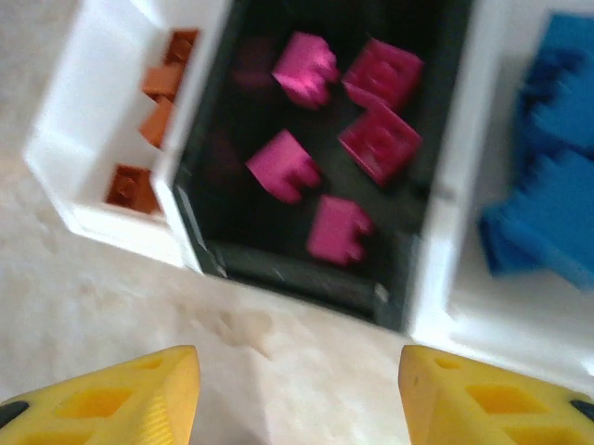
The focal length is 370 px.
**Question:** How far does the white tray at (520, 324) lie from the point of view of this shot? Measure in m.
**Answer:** 0.142 m

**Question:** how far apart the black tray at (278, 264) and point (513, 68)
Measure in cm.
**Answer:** 16.8 cm

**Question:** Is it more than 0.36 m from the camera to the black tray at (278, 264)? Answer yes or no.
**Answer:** no

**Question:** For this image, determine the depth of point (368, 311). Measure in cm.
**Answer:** 17.4 cm

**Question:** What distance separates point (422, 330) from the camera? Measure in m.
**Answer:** 0.160 m

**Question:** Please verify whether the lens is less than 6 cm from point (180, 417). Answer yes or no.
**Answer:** no

